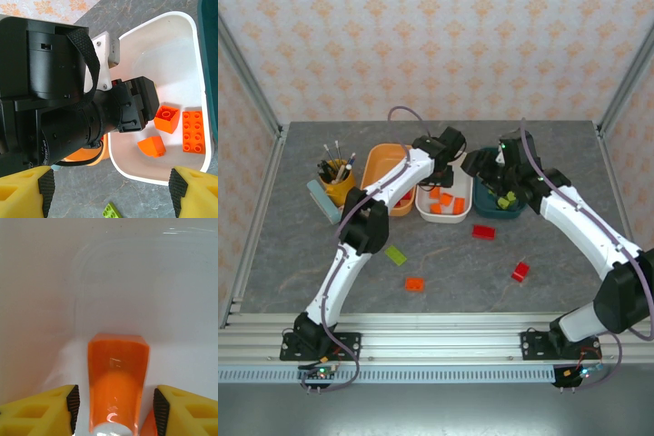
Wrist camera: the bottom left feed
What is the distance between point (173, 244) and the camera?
0.381 ft

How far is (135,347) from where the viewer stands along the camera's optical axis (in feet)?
0.31

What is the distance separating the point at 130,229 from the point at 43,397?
108 millimetres

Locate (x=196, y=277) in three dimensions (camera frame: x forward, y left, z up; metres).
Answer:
(0.118, -0.058, 0.033)

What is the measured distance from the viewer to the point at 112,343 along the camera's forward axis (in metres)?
0.10

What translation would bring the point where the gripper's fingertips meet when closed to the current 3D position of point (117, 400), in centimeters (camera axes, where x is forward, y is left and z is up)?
(1.1, -0.1, -0.8)

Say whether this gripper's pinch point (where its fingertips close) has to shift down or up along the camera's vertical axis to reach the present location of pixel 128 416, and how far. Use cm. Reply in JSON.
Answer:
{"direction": "down", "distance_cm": 1.9}

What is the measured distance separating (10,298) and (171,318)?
11.4cm

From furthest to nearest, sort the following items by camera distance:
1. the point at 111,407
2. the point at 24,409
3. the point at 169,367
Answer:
the point at 169,367 > the point at 111,407 > the point at 24,409

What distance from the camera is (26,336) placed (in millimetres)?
126

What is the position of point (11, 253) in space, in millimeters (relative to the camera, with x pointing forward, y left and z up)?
(123, 66, 50)

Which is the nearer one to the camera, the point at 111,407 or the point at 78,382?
the point at 111,407

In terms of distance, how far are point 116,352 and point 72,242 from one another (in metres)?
0.08

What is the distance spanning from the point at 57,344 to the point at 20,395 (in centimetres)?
4.8

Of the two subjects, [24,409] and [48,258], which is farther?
[48,258]

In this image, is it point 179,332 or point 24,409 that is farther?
point 179,332

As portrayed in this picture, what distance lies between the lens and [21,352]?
0.418ft

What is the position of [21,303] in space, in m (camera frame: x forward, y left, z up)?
(0.125, 0.060, 0.016)

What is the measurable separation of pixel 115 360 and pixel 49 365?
0.06m

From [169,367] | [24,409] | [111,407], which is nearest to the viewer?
[24,409]

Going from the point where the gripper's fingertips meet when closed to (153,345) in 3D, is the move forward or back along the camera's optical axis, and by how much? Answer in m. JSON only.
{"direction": "forward", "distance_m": 0.032}

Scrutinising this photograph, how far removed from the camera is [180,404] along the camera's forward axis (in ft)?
0.22

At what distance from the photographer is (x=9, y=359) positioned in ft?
0.42

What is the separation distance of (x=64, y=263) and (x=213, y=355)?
0.12 metres

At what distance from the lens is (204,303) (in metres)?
0.12

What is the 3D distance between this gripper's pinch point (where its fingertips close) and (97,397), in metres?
0.02

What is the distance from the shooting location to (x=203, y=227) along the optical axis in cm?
11.1
